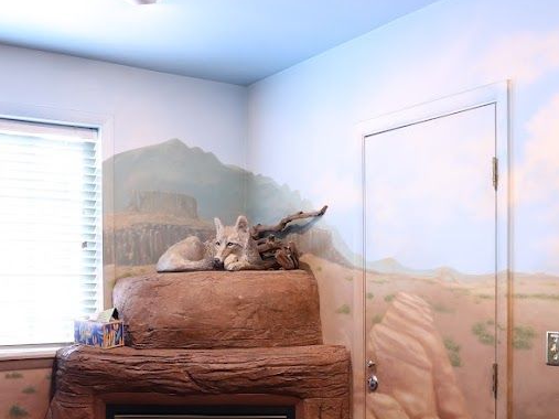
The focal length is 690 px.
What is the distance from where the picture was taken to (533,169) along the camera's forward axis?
2681 mm

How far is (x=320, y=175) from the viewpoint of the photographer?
12.5 ft

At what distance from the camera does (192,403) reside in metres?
3.31

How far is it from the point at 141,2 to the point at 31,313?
5.79 feet

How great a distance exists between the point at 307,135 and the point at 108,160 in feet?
3.74

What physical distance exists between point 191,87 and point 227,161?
1.62 feet

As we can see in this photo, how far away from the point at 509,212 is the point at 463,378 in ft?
2.41

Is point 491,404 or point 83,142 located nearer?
point 491,404

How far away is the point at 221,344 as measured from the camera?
346 cm

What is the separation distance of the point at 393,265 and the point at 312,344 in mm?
641

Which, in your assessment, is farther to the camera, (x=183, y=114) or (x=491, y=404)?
(x=183, y=114)

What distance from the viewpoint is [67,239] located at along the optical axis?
12.8ft

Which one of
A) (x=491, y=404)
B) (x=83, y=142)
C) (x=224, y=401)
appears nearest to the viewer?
(x=491, y=404)

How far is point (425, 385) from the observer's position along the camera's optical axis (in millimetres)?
3062

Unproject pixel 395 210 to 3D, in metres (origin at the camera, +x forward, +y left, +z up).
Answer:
(3.31, -0.55, -0.02)

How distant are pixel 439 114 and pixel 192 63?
1575 mm

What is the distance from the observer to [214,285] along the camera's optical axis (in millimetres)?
3558

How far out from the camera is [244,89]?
14.7ft

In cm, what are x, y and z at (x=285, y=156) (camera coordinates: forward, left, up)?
(411, -3, 29)

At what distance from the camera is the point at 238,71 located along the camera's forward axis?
13.7ft

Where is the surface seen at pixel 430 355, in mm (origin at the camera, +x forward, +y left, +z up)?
(3044, -684, -668)

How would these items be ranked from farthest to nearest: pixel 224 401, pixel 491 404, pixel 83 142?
1. pixel 83 142
2. pixel 224 401
3. pixel 491 404
